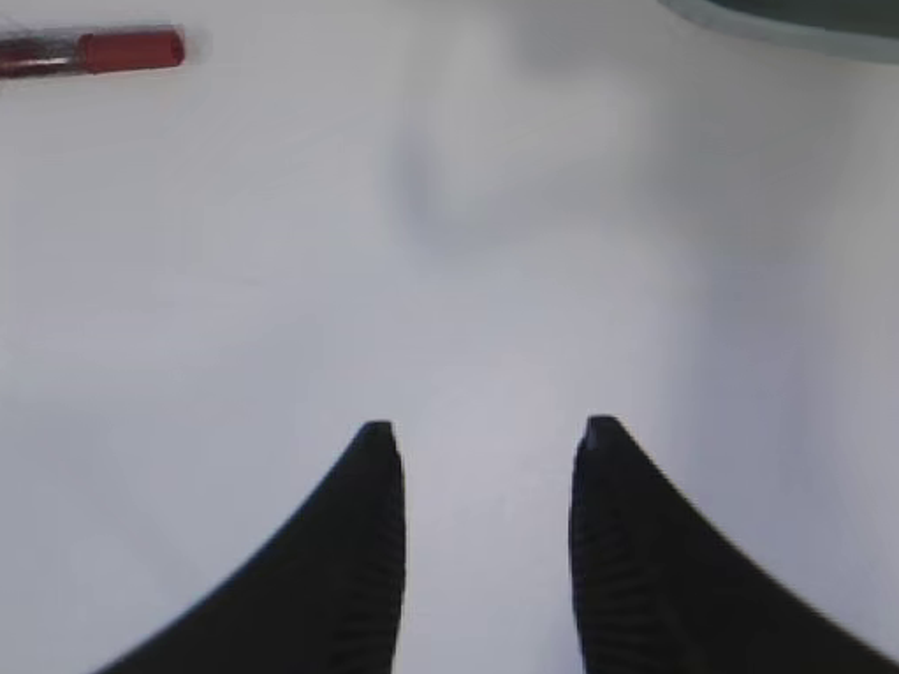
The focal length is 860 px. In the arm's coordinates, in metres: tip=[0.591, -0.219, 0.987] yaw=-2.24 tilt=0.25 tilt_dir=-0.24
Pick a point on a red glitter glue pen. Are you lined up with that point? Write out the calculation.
Red glitter glue pen: pixel (32, 57)
Spot straight below the gripper: (528, 231)
Gap right in the image ≈ -0.174 m
Gap up in the image ≈ 0.059 m
Image right, in the arm's axes = (cos(yaw), sin(yaw)) = (cos(-2.24), sin(-2.24)) = (-0.620, -0.784)
Image up, in the arm's axes = (-sin(yaw), cos(yaw)) = (0.784, -0.620)
Move = gap right × image right + gap up × image up = -0.174 × (-0.620, -0.784) + 0.059 × (0.784, -0.620) = (0.154, 0.100) m
Target = tip + move = (0.591, -0.219) + (0.154, 0.100) = (0.745, -0.119) m
Distance to move = √(0.154² + 0.100²) = 0.184 m
Lined up (within 0.02 m)? 0.184 ≥ 0.02, so no
